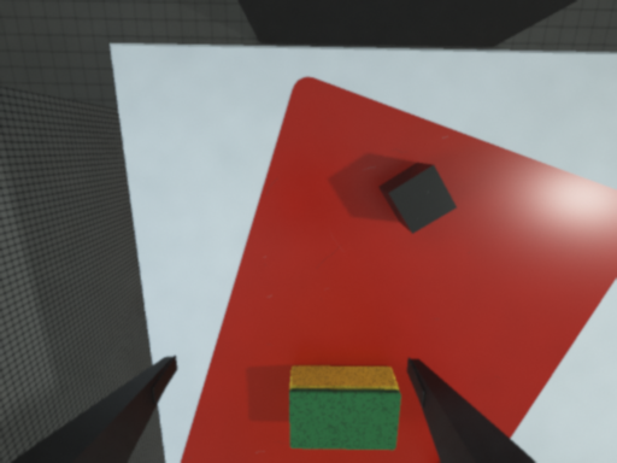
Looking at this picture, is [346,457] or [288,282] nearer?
[288,282]

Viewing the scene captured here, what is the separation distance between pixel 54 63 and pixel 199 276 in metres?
1.051

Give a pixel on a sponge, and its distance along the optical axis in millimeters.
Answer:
[344,408], 262 millimeters

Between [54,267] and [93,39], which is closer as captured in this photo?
[54,267]

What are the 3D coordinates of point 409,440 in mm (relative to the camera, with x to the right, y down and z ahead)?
(102, 212, 314)

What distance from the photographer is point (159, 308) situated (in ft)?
0.913

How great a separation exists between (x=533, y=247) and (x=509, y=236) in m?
0.024

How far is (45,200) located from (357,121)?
60.2 cm

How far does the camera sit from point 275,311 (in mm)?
277

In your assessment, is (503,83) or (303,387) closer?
(503,83)

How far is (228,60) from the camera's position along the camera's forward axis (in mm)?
224

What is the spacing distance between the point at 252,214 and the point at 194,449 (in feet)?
0.852

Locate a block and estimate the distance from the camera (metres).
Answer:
(417,197), 0.213 metres

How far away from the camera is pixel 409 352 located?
0.287 meters

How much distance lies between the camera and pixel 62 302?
1.959 feet

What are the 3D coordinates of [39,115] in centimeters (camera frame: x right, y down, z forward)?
(-46.9, -20.2, 53.8)

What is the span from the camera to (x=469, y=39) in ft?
2.681

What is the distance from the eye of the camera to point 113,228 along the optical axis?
29.48 inches

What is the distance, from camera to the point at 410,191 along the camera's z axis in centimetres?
21.2
